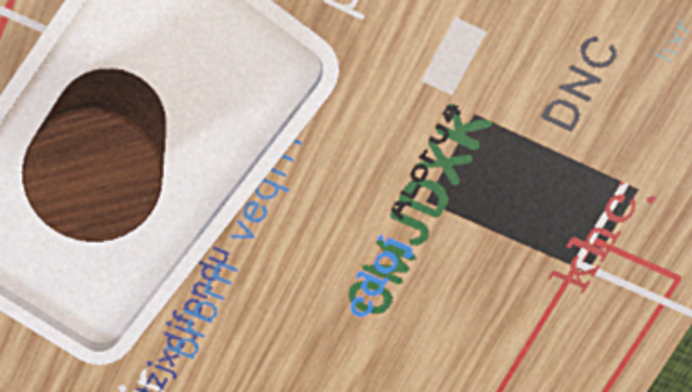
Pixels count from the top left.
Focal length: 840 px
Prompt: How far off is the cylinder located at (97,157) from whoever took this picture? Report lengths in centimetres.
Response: 26.9

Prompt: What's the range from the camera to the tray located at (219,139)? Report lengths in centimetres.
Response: 34.8

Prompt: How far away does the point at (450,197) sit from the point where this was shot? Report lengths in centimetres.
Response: 38.0

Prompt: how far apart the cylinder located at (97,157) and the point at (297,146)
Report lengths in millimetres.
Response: 109

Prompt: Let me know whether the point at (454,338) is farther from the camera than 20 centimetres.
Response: Yep

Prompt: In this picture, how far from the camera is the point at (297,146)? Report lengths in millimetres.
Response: 359

